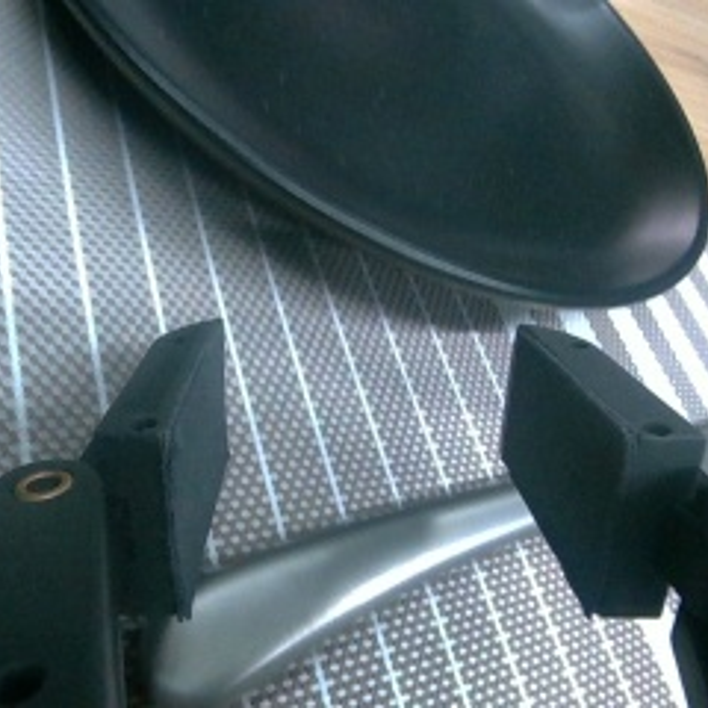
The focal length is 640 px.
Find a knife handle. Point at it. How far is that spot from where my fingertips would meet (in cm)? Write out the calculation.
Where the fingertips would meet: at (364, 396), depth ≈ 11.4 cm
Knife handle: at (334, 582), depth ≈ 10.6 cm
Ahead = object depth - fingertip depth = 10.6 - 11.4 = -0.8 cm
Right of the fingertips ≈ -0.5 cm
Down from the fingertips ≈ 3.0 cm
Straight-line distance = √(ahead² + right² + down²) = √((-0.8)² + (-0.5)² + 3.0²) = 3.1 cm
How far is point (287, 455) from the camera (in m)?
0.116
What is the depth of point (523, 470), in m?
0.096
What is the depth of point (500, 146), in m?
0.185
